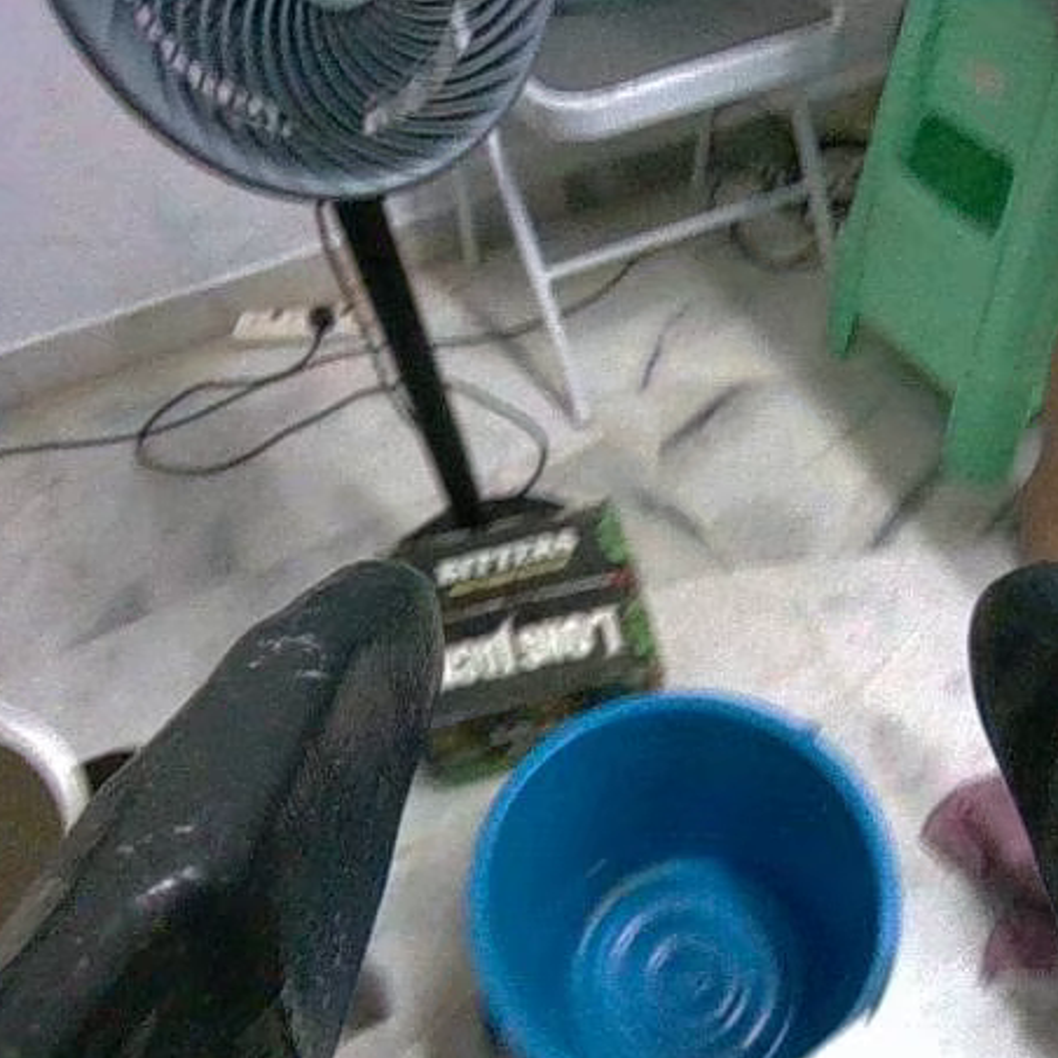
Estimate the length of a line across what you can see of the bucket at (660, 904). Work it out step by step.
Physical span: about 26.8 cm
Edge pixels: (471, 963), (887, 835)
Span in pixels = sqrt((887 - 471)^2 + (963 - 835)^2) = 435 px
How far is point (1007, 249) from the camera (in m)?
0.912
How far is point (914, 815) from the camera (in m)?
0.850
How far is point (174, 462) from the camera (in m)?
1.146
